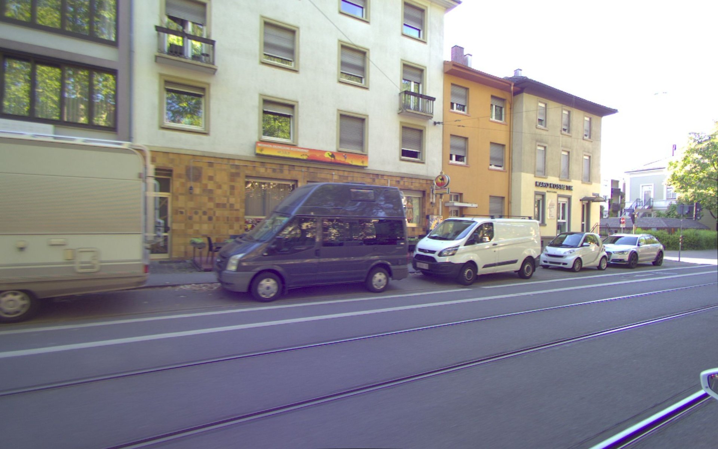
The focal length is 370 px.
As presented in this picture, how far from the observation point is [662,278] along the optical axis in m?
11.9

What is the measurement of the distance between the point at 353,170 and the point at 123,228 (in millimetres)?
11838

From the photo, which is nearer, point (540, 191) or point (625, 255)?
point (625, 255)

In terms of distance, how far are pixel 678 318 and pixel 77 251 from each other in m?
10.4

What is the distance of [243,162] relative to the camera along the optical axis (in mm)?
14764

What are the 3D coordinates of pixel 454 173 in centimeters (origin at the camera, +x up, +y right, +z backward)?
(291, 525, -2084)

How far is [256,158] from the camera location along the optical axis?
15007 millimetres

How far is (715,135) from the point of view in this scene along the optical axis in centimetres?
4115

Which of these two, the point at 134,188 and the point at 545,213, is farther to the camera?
the point at 545,213

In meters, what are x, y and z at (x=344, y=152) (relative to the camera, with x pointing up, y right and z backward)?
(3.29, -0.77, -16.90)

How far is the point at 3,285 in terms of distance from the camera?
5793mm

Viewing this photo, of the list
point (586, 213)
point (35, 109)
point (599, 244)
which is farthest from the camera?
point (586, 213)

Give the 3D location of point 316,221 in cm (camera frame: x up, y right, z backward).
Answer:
(13, -106, -859)

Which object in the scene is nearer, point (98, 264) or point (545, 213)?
point (98, 264)

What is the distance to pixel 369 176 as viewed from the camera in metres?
17.9

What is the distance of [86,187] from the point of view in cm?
623

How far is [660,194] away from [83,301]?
6214cm

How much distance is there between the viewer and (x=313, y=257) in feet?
28.1

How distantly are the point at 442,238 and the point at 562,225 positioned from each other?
18067 mm

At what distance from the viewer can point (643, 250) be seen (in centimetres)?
1742

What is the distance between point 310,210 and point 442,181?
1206 cm

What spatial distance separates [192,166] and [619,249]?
18464mm

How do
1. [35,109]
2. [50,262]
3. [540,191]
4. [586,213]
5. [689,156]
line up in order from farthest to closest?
[689,156] → [586,213] → [540,191] → [35,109] → [50,262]
